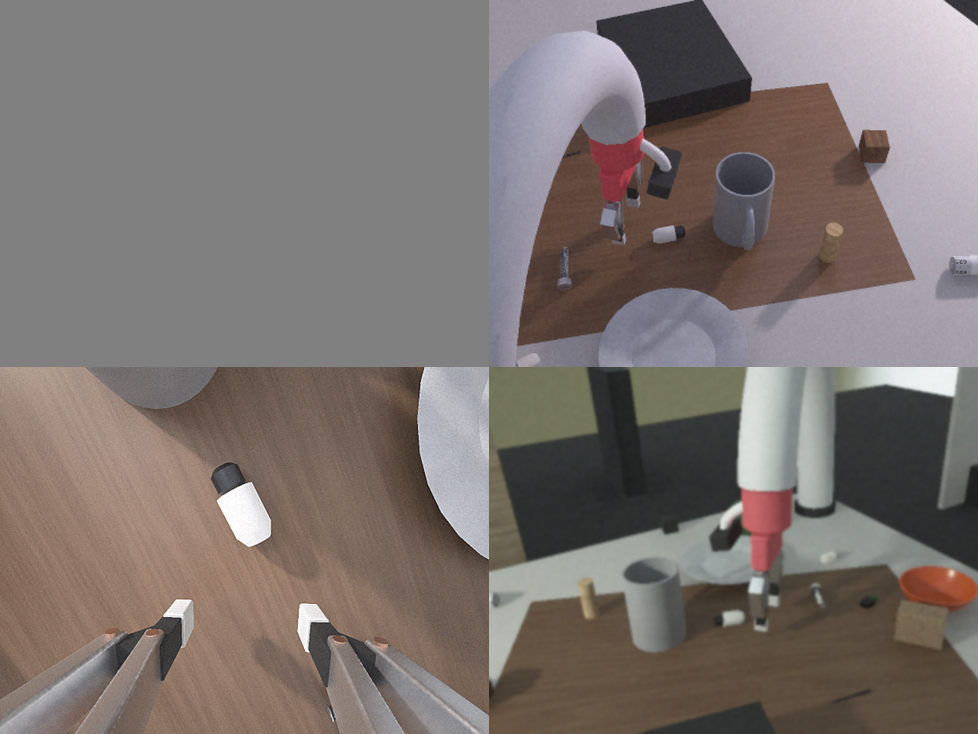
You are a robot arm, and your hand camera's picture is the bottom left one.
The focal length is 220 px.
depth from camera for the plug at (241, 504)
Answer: 10.9 centimetres
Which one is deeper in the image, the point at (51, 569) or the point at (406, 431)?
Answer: the point at (51, 569)
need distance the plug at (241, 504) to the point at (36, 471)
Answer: 12.7 centimetres
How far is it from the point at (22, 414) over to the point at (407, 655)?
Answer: 27.5 centimetres
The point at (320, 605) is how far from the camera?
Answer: 13.8 centimetres
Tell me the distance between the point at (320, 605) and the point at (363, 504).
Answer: 6.6 centimetres
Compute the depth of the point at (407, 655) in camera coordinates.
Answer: 14.1 centimetres
